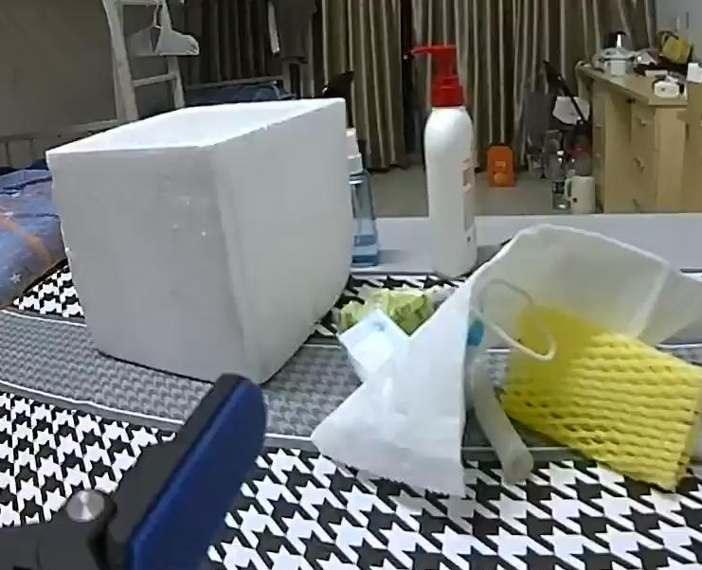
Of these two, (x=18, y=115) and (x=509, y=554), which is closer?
(x=509, y=554)

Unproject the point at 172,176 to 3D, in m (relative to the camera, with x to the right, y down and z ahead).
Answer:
(-0.108, -0.060, 0.330)

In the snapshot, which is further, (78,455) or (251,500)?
(78,455)

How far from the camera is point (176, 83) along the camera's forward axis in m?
2.197

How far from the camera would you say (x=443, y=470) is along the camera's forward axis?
237 millimetres

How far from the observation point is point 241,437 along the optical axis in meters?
0.108

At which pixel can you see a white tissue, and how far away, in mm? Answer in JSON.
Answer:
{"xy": [410, 403], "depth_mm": 252}

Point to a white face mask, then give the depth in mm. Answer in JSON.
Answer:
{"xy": [590, 276], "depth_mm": 260}

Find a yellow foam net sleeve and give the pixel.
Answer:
(609,394)

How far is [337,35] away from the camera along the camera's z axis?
378.0 centimetres

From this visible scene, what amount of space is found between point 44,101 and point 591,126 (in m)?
3.080

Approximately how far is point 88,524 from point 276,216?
1.035ft

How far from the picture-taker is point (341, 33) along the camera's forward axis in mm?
3768

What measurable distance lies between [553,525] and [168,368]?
282mm

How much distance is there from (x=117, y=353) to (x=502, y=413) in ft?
0.969

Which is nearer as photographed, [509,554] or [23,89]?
[509,554]

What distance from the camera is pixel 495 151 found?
3.466m

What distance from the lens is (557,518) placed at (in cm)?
24.4

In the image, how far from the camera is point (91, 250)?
394 millimetres

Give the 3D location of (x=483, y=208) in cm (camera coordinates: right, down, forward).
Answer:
(72.2, -41.6, 309.8)
